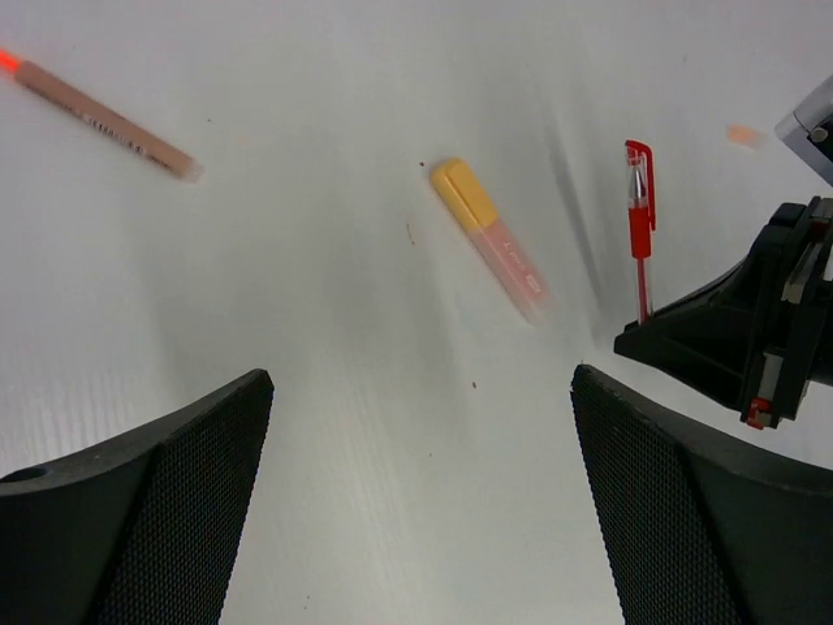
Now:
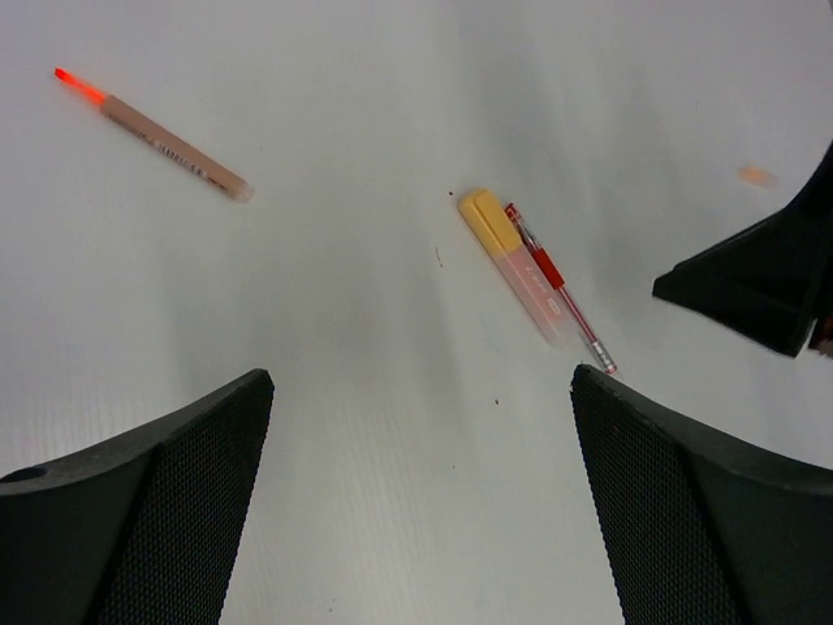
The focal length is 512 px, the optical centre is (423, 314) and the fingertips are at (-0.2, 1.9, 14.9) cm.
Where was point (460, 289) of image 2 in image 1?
[434, 268]
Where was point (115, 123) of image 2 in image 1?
[35, 93]
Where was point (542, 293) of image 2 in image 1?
[520, 270]
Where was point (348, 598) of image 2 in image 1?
[323, 594]
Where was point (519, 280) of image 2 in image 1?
[497, 256]
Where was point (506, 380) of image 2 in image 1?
[486, 364]
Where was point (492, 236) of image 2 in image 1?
[467, 210]
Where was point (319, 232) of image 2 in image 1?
[280, 212]
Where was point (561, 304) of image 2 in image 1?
[540, 279]
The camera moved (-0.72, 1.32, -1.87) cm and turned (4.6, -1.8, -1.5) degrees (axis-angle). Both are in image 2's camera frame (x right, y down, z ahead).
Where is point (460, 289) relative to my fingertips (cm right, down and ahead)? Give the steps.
Match in image 1: (434, 268)
Lens distortion: small
Corrected for the turn = (434, 268) rotated by (-4.6, 1.8, 1.5) degrees = (451, 310)
Parallax in y = 310 - 289 = 21 px
Pixels from centre = 310 - 314 = -4 px
Depth = (focal length * move down - pixels from centre * move ahead) / parallax = (512 * 1.32 - (-4) * (-1.87)) / 21 = (675.84 - 7.48) / 21 = 668.36 / 21 = 31.8 cm
Right of the camera = (x - centre x) * depth / focal length = (460 - 423) * 31.8 / 512 = 2.3 cm
Down from the camera = (y - centre y) * depth / focal length = (289 - 314) * 31.8 / 512 = -1.6 cm
From the fingertips = (right, down, depth) - fingertips = (2.3, -1.6, 31.8) - (-0.2, 1.9, 14.9) = (2.5, -3.5, 16.9) cm
If I closed now, would that point be between the fingertips? no
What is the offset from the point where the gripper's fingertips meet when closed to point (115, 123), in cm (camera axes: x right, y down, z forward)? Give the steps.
Match in image 1: (35, 93)
Lens distortion: small
Corrected for the turn = (35, 93) rotated by (-4.6, 1.8, 1.5) degrees = (76, 135)
Parallax in x = 76 - 115 = -39 px
Pixels from centre = 76 - 423 = -347 px
Depth = (focal length * move right - pixels from centre * move ahead) / parallax = (512 * (-0.72) - (-347) * (-1.87)) / (-39) = (-368.64 - 648.89) / (-39) = -1017.53 / (-39) = 26.1 cm
Right of the camera: about -15.9 cm
Down from the camera: about -9.9 cm
From the fingertips = (right, down, depth) - fingertips = (-15.9, -9.9, 26.1) - (-0.2, 1.9, 14.9) = (-15.7, -11.8, 11.2) cm
If I closed now, would that point be between the fingertips? no
